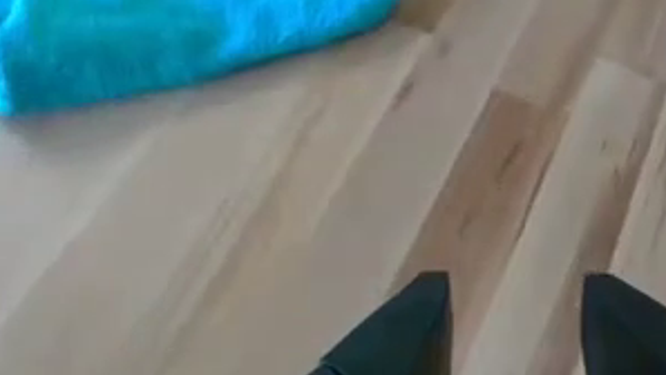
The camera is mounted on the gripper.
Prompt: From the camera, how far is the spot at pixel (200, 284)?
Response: The camera is 32.6 centimeters from the spot at pixel (200, 284).

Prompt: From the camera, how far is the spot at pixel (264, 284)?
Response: The camera is 32.5 centimeters from the spot at pixel (264, 284).

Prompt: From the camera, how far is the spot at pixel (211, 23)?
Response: The camera is 38.2 centimeters from the spot at pixel (211, 23).

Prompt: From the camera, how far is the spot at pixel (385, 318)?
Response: The camera is 8.8 centimeters from the spot at pixel (385, 318).

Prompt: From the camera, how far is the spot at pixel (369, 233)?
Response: The camera is 33.6 centimeters from the spot at pixel (369, 233).

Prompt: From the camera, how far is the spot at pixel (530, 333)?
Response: The camera is 30.8 centimeters from the spot at pixel (530, 333).

